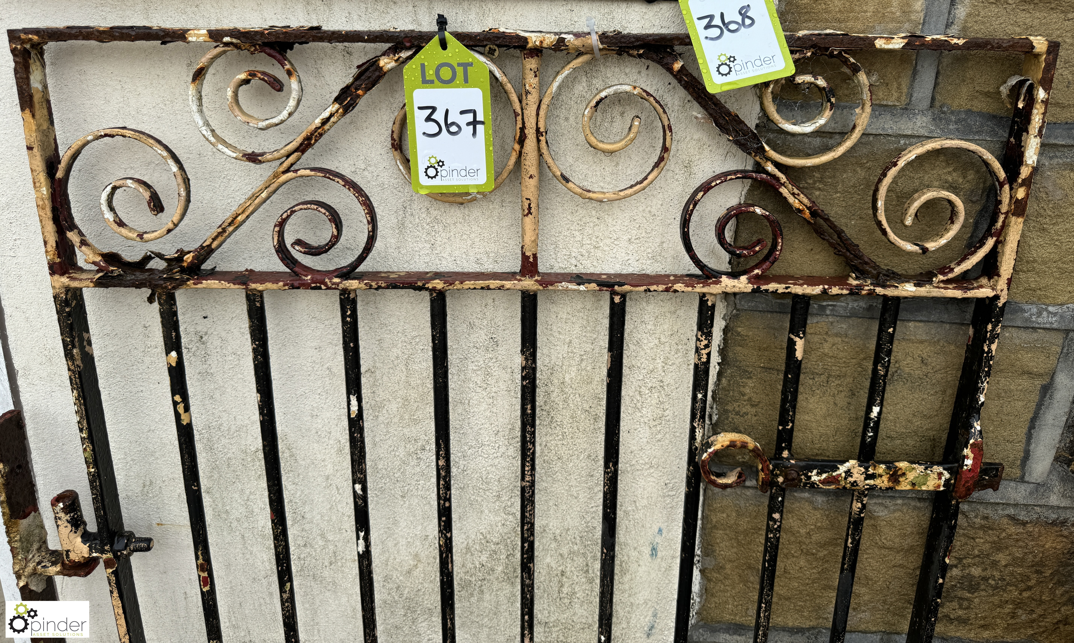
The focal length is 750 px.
**Please tell me the depth of the spiral scroll at (510,160) as seen from the camera. I need it in millimetres. A rough figure will do.**
Approximately 599 mm.

**How far into the scene is the horizontal iron rail at (504,41), counting from the camera? I need it in millimetres. A rough figure will do.**
Approximately 577 mm.

**What's the depth to the green lot tag at (448,119)? I need it in millimetres. A rough figure will do.**
Approximately 588 mm.

**Estimate depth: the spot at pixel (22,506). I need it in millimetres. A rough figure will do.**
Approximately 699 mm.

**does the spot at pixel (602,232) sit further than 1000 mm away from the lens**
No.

**how far apart the horizontal iron rail at (504,41) and the spiral scroll at (510,160)
I need it in millimetres. A rough figure will do.**
Approximately 90 mm.

